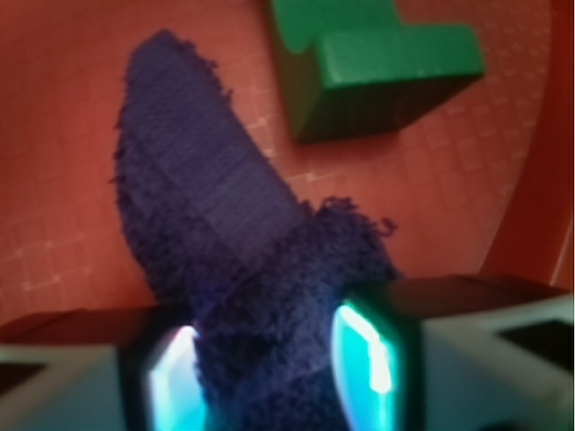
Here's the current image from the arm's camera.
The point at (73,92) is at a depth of 7.2 cm.
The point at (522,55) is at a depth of 8.6 cm.
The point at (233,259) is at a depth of 6.4 cm.
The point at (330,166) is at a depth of 7.6 cm.
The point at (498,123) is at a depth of 8.2 cm.
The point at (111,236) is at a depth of 7.1 cm.
